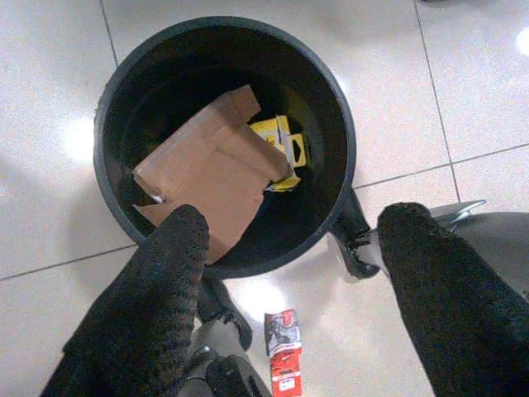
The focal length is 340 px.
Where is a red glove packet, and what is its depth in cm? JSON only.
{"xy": [282, 327], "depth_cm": 57.0}
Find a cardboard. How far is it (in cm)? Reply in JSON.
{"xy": [216, 167], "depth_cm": 41.0}
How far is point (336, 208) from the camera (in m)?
0.346
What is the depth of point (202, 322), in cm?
51.3
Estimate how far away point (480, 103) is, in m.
0.663
